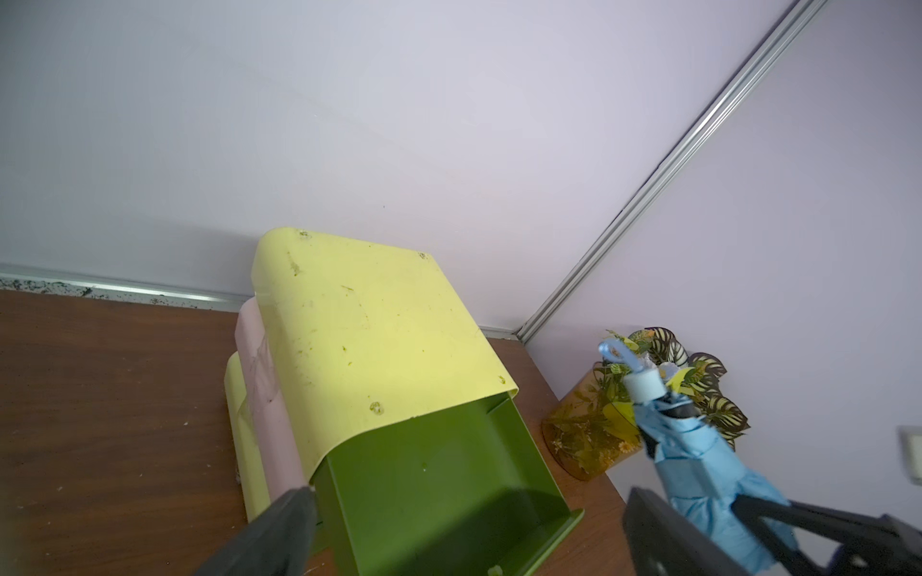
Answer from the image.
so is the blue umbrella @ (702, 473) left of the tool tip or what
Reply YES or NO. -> NO.
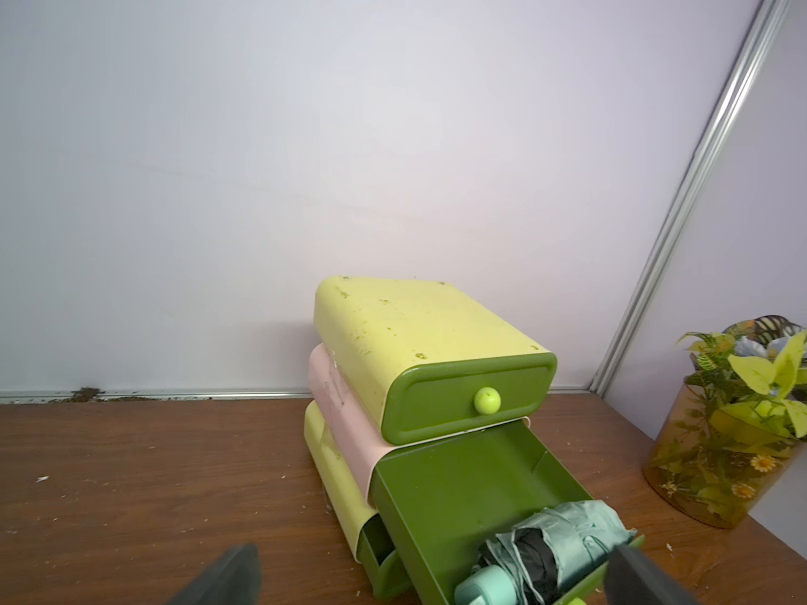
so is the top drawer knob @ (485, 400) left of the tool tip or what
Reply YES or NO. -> NO.
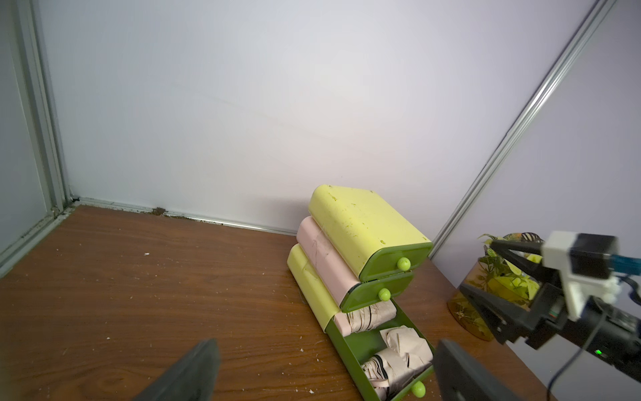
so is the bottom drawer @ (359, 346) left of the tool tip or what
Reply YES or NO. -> NO.
